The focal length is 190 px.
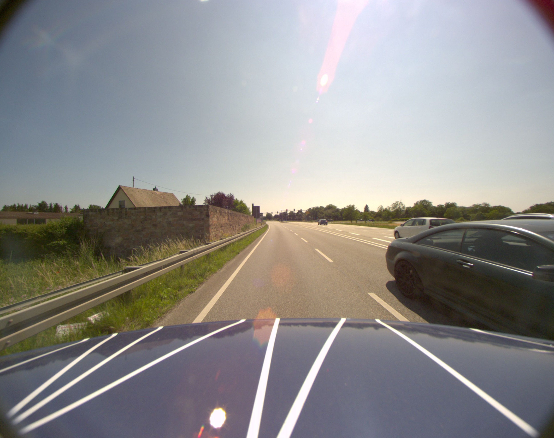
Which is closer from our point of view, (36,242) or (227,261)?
(227,261)

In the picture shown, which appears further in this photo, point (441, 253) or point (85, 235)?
point (85, 235)

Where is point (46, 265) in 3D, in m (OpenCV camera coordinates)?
(-11.62, 2.20, 9.75)

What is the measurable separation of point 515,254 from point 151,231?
1298 cm

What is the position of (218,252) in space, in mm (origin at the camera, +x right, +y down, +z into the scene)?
(-2508, 1337, 8230)

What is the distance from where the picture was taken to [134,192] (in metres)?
32.3

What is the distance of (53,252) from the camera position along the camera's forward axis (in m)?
10.8

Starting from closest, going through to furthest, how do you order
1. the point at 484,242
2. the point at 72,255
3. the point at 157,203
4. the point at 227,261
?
1. the point at 484,242
2. the point at 227,261
3. the point at 72,255
4. the point at 157,203

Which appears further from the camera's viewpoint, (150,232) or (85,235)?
(85,235)

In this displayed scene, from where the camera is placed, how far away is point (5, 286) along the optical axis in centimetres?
708

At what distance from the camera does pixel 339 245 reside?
37.5 ft

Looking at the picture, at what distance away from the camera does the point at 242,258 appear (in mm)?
8770

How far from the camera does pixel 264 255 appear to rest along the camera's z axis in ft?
30.2

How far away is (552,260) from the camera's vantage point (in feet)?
9.23

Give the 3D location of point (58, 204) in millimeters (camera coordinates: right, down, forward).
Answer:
(-65441, -4830, 57934)

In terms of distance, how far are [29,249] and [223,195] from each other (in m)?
23.9

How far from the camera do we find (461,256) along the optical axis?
3604 mm

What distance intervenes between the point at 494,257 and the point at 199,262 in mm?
6618

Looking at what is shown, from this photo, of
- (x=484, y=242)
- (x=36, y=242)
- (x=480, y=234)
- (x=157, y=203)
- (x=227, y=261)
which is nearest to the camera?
(x=484, y=242)

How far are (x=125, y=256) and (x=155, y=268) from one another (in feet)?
29.7

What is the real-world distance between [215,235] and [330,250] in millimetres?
6244

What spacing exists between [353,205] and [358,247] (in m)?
69.4

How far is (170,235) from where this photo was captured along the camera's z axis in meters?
10.2
